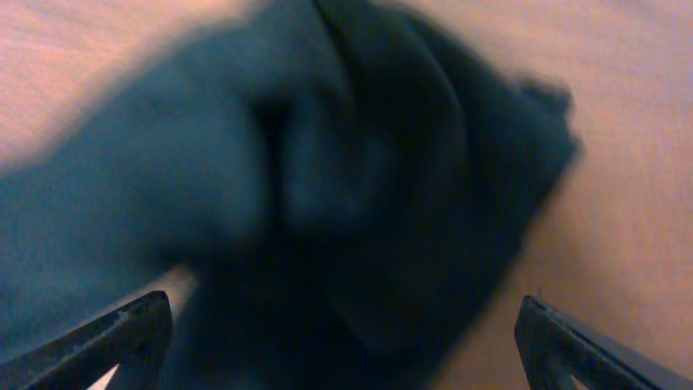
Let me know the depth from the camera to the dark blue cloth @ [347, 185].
Around 14 centimetres.
